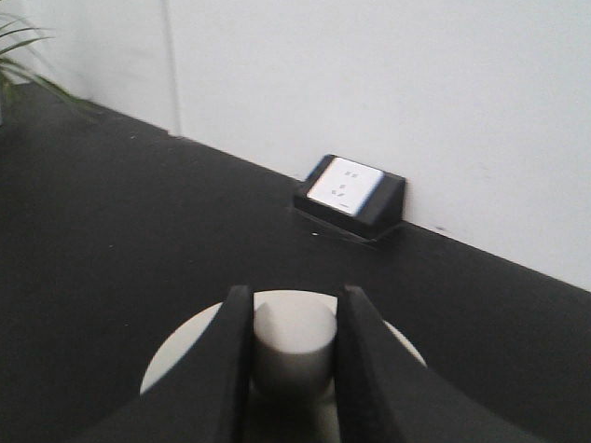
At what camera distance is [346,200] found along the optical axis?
66.0cm

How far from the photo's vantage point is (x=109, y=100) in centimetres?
120.2

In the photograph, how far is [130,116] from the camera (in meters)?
1.15

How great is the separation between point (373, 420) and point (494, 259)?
576mm

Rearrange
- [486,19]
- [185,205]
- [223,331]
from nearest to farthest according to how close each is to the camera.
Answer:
[223,331], [486,19], [185,205]

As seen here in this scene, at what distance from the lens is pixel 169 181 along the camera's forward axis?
793 millimetres

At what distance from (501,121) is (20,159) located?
0.82m

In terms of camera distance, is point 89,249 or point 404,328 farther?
point 89,249

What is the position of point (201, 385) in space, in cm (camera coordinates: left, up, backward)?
(1.6, -2.8, -8.0)

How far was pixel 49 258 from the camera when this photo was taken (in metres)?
0.58

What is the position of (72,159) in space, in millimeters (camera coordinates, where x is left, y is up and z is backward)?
(420, 116, -871)

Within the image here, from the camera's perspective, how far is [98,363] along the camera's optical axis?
43.1 centimetres

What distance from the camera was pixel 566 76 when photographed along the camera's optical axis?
486 mm

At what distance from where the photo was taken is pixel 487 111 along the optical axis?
1.820 ft

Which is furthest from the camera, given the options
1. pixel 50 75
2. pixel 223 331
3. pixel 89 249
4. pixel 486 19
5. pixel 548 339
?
pixel 50 75

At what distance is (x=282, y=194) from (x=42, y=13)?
1015 millimetres

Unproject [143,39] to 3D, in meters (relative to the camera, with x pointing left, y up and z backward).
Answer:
(0.332, 0.397, -1.000)

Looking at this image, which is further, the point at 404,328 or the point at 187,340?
the point at 404,328

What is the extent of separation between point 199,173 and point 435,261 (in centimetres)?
44.6

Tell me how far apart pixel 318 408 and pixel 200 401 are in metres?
0.05

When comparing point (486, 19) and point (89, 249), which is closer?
point (486, 19)

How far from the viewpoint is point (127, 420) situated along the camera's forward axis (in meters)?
0.07

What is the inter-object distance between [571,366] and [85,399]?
0.44m
